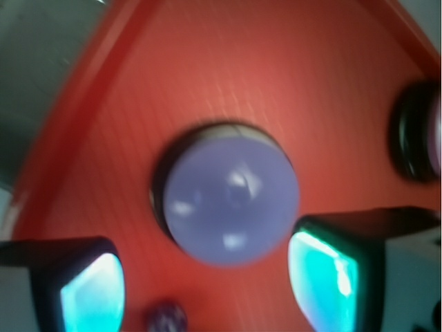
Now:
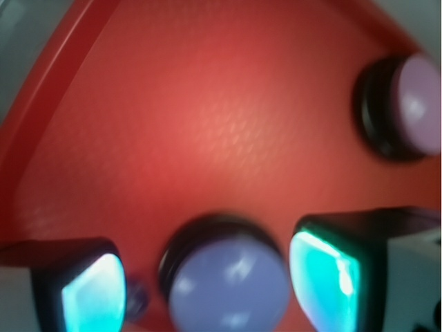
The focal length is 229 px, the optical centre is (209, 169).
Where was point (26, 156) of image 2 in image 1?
[68, 173]
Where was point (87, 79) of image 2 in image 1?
[136, 89]
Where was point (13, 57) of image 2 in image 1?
[45, 55]
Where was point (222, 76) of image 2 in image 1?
[279, 92]
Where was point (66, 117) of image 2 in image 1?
[113, 132]
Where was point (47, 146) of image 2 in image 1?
[92, 163]
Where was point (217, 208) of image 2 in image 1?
hidden
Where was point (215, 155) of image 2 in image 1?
hidden
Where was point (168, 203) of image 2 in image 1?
hidden
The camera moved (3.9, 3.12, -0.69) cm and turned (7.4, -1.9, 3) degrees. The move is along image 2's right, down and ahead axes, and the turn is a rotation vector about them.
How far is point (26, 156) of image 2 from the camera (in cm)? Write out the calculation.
Same point in image 1: (68, 173)
Lens distortion: too large to triangulate
Estimated depth ≈ 13.6 cm
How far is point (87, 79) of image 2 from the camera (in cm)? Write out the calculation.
Same point in image 1: (136, 89)
Lens distortion: too large to triangulate
Estimated depth ≈ 14.2 cm
